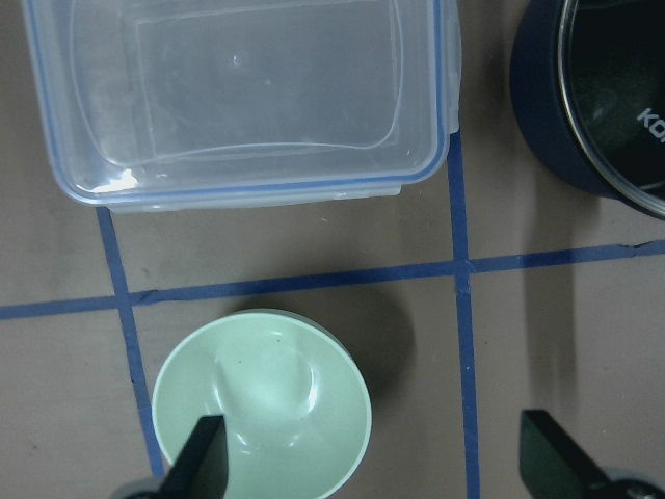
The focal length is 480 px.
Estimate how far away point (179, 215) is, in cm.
32.7
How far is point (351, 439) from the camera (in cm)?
30.7
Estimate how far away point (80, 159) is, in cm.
24.4
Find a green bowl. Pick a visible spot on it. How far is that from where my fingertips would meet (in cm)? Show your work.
Where the fingertips would meet: at (370, 423), depth ≈ 16.0 cm
Green bowl: at (287, 389), depth ≈ 34.6 cm
Ahead = object depth − fingertip depth = 34.6 − 16.0 = 18.6 cm
Right of the fingertips ≈ -4.6 cm
Down from the fingertips ≈ 4.2 cm
Straight-line distance = √(ahead² + right² + down²) = √(18.6² + (-4.6)² + 4.2²) = 19.6 cm
